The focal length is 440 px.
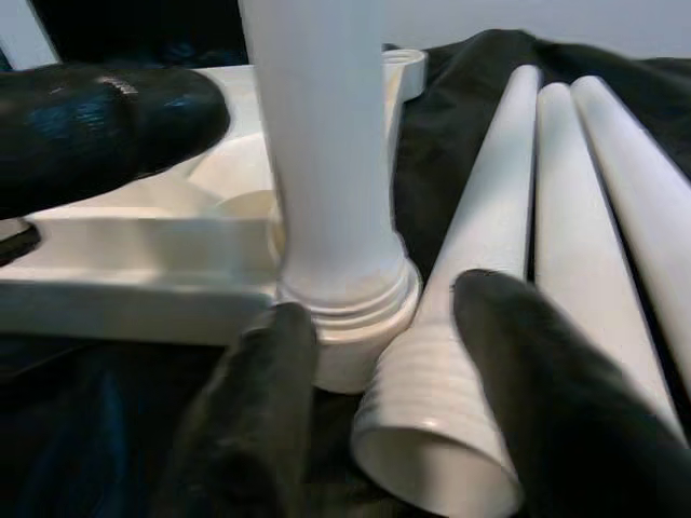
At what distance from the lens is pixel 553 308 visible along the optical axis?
0.246 feet

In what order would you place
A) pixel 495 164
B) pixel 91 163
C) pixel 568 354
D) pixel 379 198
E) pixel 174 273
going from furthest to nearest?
pixel 495 164 > pixel 174 273 > pixel 379 198 > pixel 91 163 > pixel 568 354

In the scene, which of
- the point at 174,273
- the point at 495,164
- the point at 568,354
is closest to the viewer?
the point at 568,354

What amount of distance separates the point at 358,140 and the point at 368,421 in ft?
0.236

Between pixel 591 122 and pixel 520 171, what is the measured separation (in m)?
0.096

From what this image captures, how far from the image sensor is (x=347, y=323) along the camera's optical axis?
0.134 meters

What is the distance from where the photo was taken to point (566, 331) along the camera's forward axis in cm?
6.8

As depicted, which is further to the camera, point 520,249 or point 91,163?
point 520,249

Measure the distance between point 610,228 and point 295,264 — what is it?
0.486ft

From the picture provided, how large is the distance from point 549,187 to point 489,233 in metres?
0.069

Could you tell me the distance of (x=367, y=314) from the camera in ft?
0.441

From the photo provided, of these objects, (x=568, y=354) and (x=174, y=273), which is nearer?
(x=568, y=354)

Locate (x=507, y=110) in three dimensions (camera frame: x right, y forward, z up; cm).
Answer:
(11.8, 31.5, 10.5)

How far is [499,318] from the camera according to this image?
0.253 feet

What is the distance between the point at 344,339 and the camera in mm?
134

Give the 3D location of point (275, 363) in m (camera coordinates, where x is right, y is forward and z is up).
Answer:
(-0.012, 0.071, -0.018)

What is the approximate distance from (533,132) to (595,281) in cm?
17.4

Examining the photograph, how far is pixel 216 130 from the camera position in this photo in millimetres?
106

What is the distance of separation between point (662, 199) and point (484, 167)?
0.279 ft

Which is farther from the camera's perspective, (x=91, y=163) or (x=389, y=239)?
(x=389, y=239)

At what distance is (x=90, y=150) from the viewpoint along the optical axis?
0.087 m

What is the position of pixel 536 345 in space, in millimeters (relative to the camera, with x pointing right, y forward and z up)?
(29, 67, -14)

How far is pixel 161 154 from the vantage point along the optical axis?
99mm
